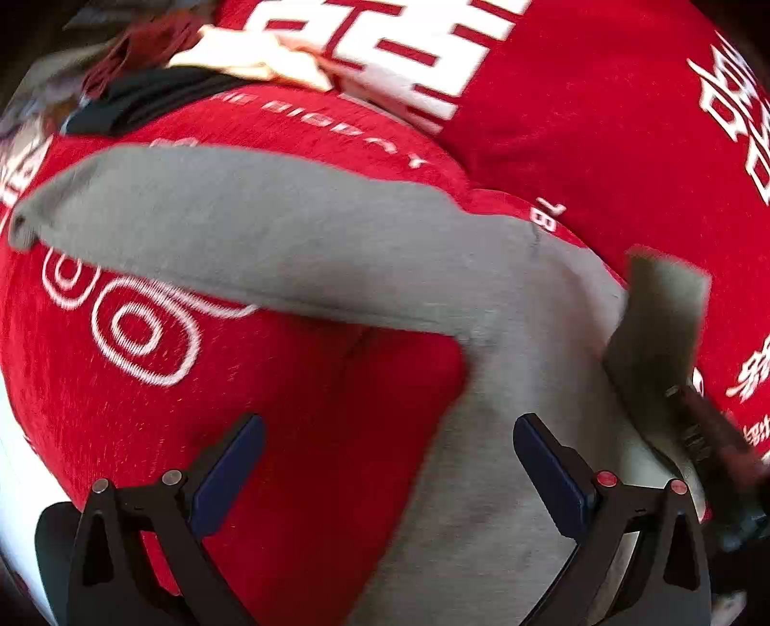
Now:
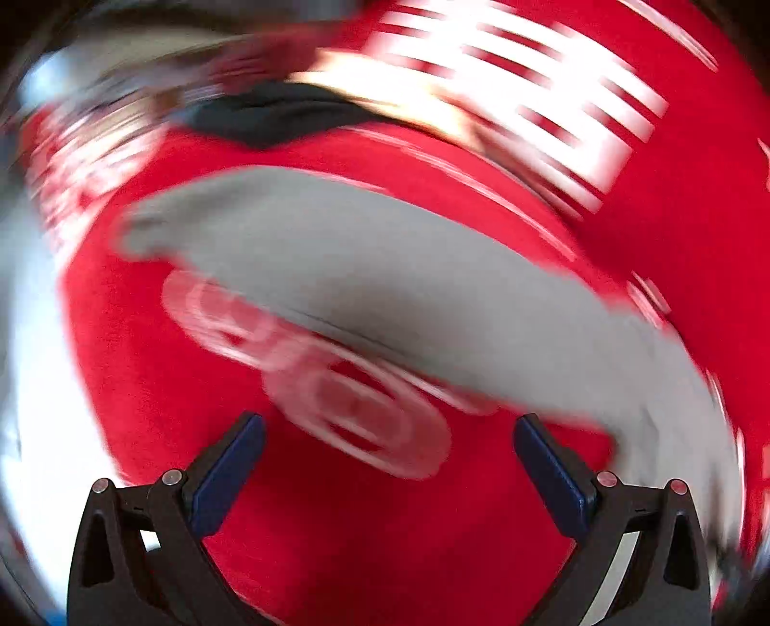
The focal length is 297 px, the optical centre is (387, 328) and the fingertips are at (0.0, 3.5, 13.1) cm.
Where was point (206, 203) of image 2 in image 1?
[62, 185]
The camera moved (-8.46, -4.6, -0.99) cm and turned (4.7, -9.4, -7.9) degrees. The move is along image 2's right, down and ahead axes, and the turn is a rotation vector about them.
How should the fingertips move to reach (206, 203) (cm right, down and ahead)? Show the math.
Same point in image 1: (62, 185)
Lens distortion: too large to triangulate
Depth by eye ≈ 14.5 cm
Right of the camera ≈ -11.0 cm
Down from the camera ≈ -7.6 cm
From the fingertips = (right, down, depth) - fingertips = (-11.0, -7.6, 14.5) - (0.0, 3.5, 13.1) = (-11.0, -11.1, 1.4) cm
If I closed now, would that point be between the fingertips? no
